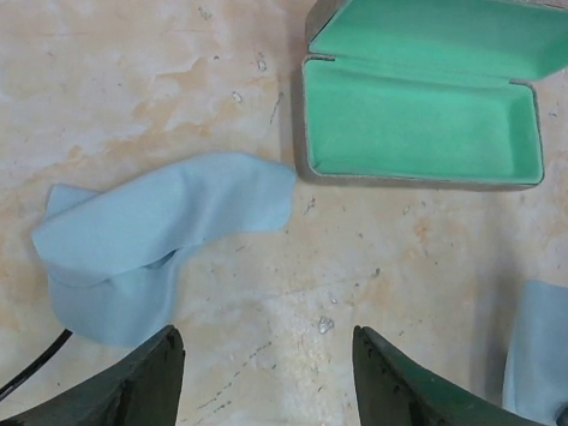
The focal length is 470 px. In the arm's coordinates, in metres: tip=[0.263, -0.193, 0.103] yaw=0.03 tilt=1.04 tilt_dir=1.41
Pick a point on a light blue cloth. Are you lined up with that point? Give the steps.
Light blue cloth: pixel (113, 247)
Spot straight below the gripper: (215, 341)
Error right in the image: about -0.050 m
Error up in the image: about 0.042 m
Image right, in the arm's axes = (cos(yaw), sin(yaw)) = (cos(0.03), sin(0.03)) = (1.000, 0.030)
Image up, in the arm's axes = (-sin(yaw), cos(yaw)) = (-0.030, 1.000)
Move = error right * image right + error up * image up = -0.050 * (1.000, 0.030) + 0.042 * (-0.030, 1.000) = (-0.051, 0.041) m
Goal = tip + move = (0.263, -0.193) + (-0.051, 0.041) = (0.212, -0.152) m
Distance to move = sqrt((-0.051)^2 + 0.041^2) = 0.065 m
Lined up (within 0.02 m)? 0.065 >= 0.02, so no
